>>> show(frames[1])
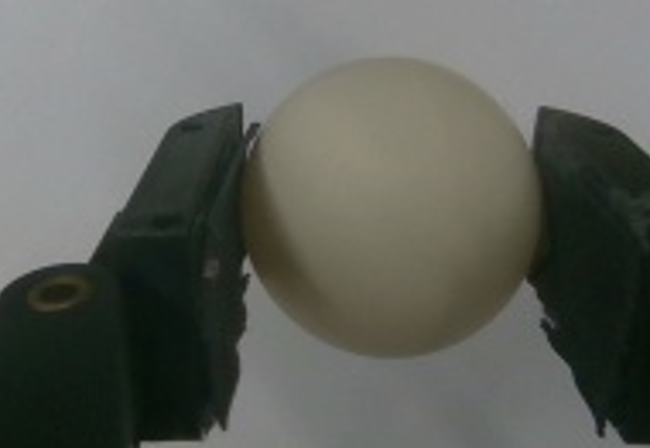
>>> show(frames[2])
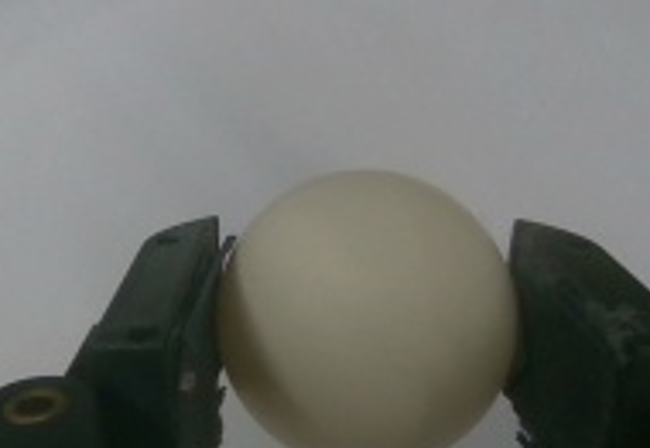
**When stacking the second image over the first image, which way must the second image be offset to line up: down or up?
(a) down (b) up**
b

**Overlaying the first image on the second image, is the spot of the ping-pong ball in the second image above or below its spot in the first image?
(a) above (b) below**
b

